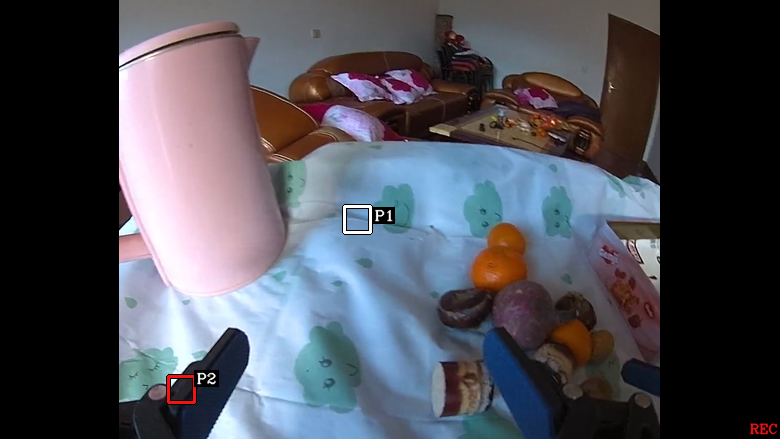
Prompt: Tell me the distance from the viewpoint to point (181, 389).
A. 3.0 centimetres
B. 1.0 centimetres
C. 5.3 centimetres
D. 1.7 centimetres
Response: C

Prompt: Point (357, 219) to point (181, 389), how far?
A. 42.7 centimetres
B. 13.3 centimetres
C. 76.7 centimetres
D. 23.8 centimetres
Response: D

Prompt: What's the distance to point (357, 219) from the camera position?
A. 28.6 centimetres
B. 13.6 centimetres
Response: A

